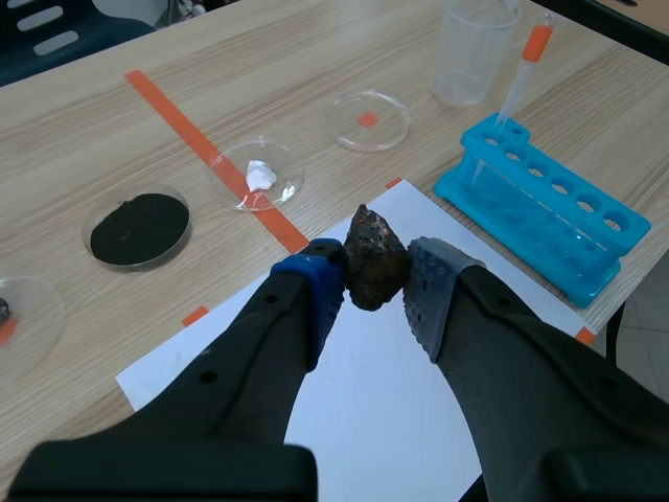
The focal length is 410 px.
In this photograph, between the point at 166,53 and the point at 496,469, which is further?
the point at 166,53

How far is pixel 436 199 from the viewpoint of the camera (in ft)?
1.251

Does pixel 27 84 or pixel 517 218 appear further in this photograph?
pixel 27 84

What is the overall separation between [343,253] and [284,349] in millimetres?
52

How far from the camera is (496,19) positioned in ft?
1.377

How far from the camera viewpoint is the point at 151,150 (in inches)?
15.59

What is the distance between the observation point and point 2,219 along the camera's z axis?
0.344 meters

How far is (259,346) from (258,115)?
1.281ft

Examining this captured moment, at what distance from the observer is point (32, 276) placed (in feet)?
1.037

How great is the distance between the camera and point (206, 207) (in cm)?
36.2

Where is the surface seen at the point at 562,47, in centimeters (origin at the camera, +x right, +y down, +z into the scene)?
(29.4, -27.7, 53.2)

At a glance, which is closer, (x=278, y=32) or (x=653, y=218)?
(x=653, y=218)

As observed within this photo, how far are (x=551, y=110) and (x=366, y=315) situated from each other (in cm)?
33.8

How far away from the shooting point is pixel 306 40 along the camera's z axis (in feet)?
1.685

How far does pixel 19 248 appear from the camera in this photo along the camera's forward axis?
0.329 m

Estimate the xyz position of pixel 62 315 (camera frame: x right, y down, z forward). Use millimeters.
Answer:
(-203, 42, 300)

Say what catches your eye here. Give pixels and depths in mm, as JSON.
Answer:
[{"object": "white paper sheet", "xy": [397, 397], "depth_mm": 281}]

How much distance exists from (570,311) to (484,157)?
0.139 m
